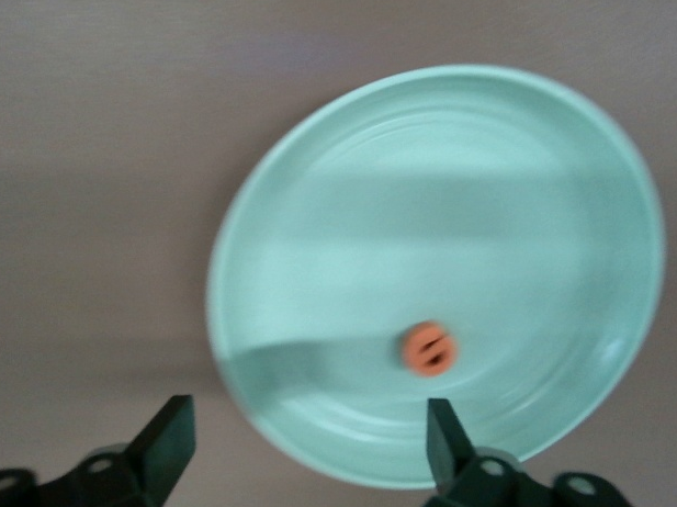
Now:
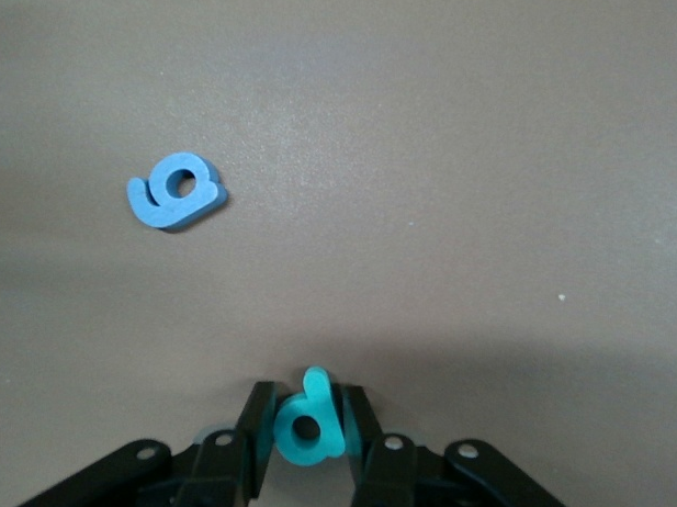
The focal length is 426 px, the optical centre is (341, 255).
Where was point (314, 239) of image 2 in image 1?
out of view
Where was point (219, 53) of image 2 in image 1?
out of view
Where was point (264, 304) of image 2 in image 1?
out of view
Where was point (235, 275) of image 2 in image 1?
out of view
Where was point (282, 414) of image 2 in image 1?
out of view
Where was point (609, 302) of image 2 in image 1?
out of view
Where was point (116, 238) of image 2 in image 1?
out of view
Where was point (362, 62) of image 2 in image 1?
out of view
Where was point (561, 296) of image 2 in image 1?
out of view
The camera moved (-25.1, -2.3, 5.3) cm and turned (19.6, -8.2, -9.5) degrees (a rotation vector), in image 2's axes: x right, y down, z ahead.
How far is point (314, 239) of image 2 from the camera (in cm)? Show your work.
Same point in image 1: out of view, so can't triangulate
Estimated depth ≈ 16.1 cm
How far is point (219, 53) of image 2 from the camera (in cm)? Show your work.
Same point in image 1: out of view, so can't triangulate
Estimated depth ≈ 16.6 cm
